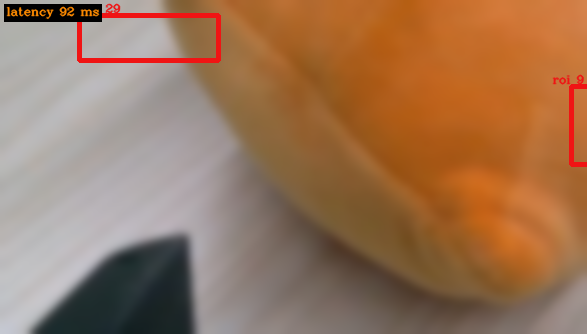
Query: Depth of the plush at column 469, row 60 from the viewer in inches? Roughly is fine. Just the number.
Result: 5
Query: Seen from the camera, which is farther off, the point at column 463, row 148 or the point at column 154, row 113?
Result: point at column 154, row 113
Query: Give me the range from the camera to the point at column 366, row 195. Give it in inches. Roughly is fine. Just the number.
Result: 5
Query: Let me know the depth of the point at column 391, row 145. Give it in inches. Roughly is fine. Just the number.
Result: 5
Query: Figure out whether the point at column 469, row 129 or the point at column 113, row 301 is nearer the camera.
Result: point at column 113, row 301
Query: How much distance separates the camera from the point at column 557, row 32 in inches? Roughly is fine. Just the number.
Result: 5
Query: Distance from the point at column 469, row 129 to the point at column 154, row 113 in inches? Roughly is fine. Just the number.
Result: 5
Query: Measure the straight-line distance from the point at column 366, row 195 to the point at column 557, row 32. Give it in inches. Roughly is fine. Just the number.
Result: 2
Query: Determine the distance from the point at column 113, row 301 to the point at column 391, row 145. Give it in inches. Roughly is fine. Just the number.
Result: 2
